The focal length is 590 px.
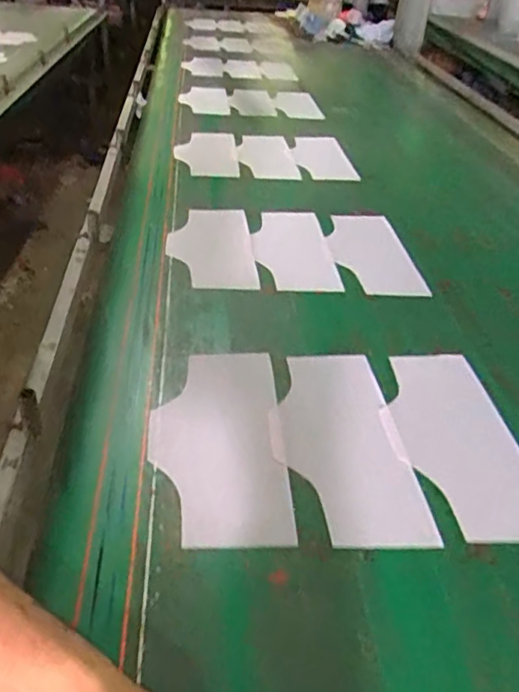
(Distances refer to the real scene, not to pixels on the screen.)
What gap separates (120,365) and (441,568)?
1.685 ft

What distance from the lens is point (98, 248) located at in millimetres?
1180

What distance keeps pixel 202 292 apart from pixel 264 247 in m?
0.300

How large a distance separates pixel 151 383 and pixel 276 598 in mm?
351

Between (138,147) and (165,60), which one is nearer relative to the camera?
(138,147)

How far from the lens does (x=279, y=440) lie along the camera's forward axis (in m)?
0.748

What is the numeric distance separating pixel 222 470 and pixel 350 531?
0.162 m

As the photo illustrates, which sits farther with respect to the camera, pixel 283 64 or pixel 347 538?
pixel 283 64

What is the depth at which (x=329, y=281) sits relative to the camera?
1.202m

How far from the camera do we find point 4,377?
1.980 metres

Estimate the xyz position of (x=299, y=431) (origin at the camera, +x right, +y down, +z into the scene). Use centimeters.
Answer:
(5.1, 11.0, 76.4)

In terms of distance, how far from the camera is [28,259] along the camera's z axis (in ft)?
8.548

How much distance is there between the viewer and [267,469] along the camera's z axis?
2.325 feet

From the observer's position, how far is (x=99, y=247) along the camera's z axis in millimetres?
1184

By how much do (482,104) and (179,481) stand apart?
1893mm

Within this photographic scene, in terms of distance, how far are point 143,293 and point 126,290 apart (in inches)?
2.31

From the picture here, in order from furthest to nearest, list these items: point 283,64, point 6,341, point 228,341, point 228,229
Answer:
point 283,64 → point 6,341 → point 228,229 → point 228,341

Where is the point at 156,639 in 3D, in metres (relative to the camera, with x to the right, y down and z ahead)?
(-0.095, 0.271, 0.543)

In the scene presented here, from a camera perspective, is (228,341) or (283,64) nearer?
(228,341)

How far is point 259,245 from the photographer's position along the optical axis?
4.119 feet

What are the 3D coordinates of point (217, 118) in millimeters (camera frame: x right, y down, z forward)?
(-135, -733, 1877)

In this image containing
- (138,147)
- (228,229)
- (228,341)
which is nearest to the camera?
(228,341)

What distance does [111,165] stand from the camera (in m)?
1.484
